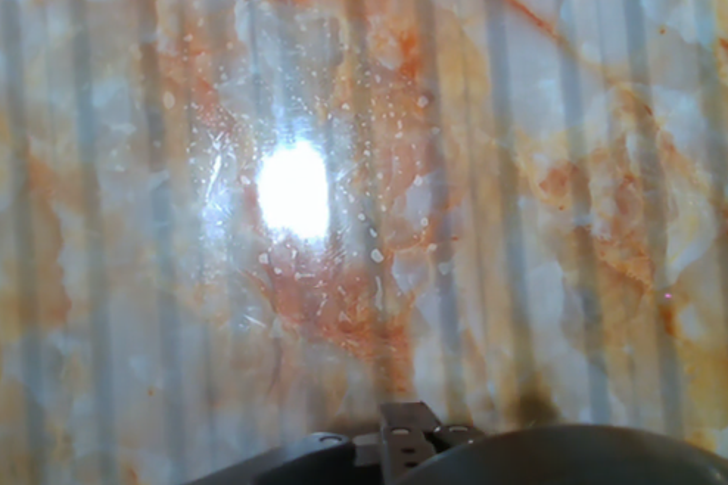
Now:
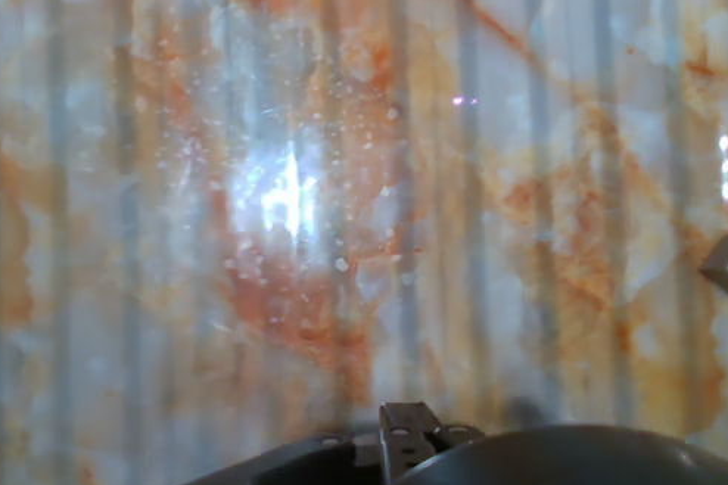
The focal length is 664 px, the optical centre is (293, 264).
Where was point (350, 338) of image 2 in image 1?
[388, 329]
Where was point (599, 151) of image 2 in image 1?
[634, 133]
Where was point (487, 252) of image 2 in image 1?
[524, 238]
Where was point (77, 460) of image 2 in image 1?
[119, 460]
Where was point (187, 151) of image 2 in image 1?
[217, 146]
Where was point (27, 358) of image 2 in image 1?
[65, 360]
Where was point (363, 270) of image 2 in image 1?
[399, 261]
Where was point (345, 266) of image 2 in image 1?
[381, 257]
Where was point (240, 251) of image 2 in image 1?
[275, 245]
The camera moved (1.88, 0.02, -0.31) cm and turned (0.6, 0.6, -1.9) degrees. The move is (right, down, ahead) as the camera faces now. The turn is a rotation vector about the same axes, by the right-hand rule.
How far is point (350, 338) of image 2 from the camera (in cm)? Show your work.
In image 1: (388, 329)
Lens distortion: small
Corrected for the turn = (388, 329) rotated by (-0.6, -0.6, 1.9) degrees = (379, 339)
Disparity in x = 379 − 350 = 29 px
Pixels from centre = 379 − 293 = 86 px
Depth = (focal length × move right − pixels from centre × move ahead) ÷ disparity = (664 × 1.88 − 86 × (-0.31)) ÷ 29 = (1248.32 − (-26.66)) ÷ 29 = 1274.98 ÷ 29 = 44.0 cm
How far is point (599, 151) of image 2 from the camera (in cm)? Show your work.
In image 1: (634, 133)
Lens distortion: small
Corrected for the turn = (634, 133) rotated by (-0.6, -0.6, 1.9) degrees = (629, 152)
Disparity in x = 629 − 599 = 30 px
Pixels from centre = 629 − 293 = 336 px
Depth = (focal length × move right − pixels from centre × move ahead) ÷ disparity = (664 × 1.88 − 336 × (-0.31)) ÷ 30 = (1248.32 − (-104.16)) ÷ 30 = 1352.48 ÷ 30 = 45.1 cm
